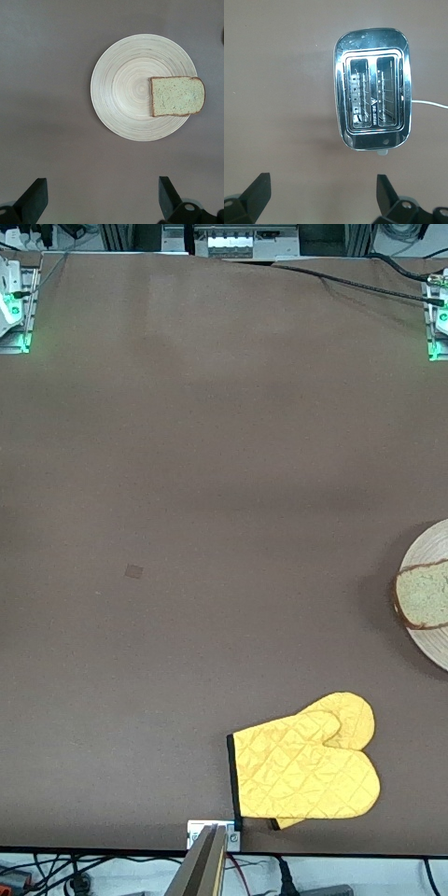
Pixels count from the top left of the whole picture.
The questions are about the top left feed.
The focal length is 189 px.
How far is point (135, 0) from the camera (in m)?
0.528
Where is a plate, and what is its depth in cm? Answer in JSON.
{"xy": [121, 88], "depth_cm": 55.7}
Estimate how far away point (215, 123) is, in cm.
58.4
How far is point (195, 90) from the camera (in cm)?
50.3
